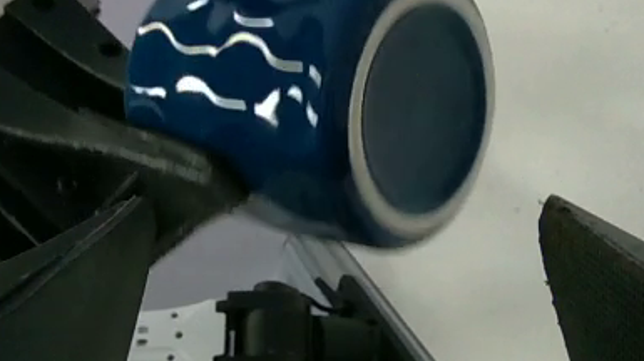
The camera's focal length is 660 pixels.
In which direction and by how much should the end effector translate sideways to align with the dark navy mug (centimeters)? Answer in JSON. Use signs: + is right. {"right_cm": -0.3}
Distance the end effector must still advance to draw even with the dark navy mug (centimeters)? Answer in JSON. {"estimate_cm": 2.0}
